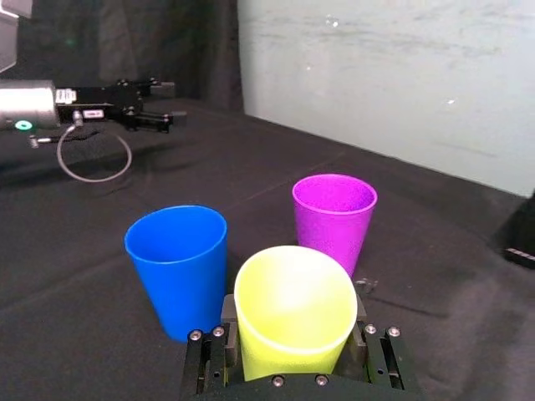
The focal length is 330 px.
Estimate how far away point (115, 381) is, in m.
0.206
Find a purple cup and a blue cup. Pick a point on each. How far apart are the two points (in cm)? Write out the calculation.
Purple cup: pixel (333, 217), depth ≈ 22.6 cm
Blue cup: pixel (177, 267), depth ≈ 18.1 cm
Difference across the image ≈ 9.8 cm
Depth difference = 22.6 − 18.1 = 4.5 cm
Total distance = √(difference across the image² + depth difference²) = √(9.8² + 4.5²) = 10.8 cm
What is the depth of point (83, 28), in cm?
71.8
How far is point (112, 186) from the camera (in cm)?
44.3
